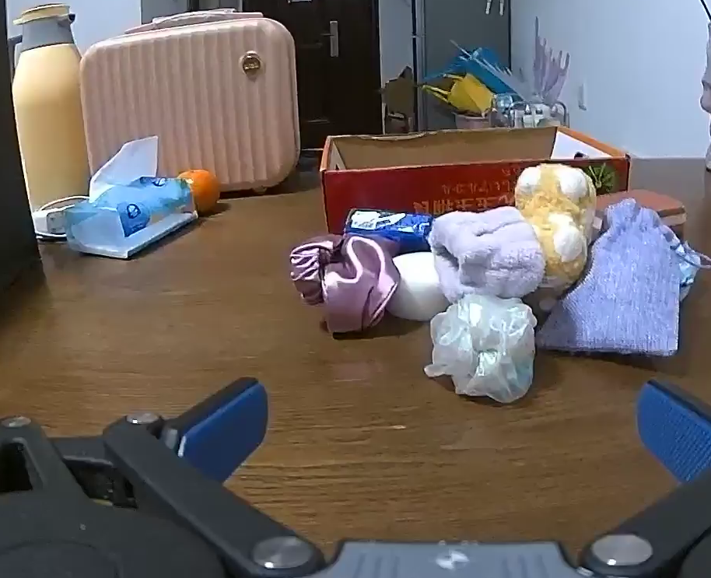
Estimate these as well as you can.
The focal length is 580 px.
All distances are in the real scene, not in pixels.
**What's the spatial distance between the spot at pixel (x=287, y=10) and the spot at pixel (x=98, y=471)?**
5.13m

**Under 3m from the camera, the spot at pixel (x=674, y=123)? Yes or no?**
yes

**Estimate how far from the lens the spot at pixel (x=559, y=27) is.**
2.18m

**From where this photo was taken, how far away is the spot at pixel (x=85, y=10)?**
2.57m

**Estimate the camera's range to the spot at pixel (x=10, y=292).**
0.53m

